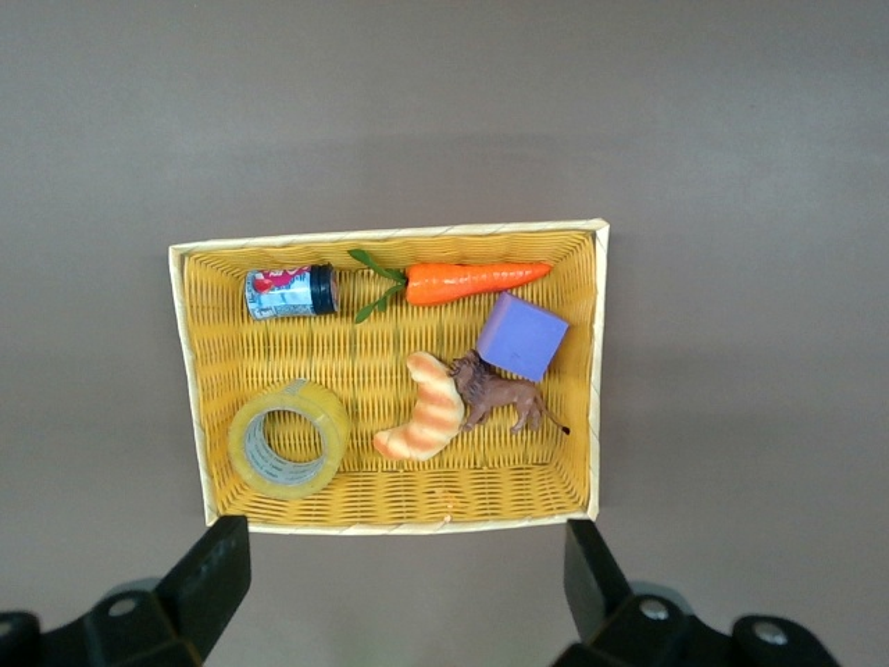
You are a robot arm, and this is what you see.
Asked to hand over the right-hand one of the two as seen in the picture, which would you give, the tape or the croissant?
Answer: the croissant
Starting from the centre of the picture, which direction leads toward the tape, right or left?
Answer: left
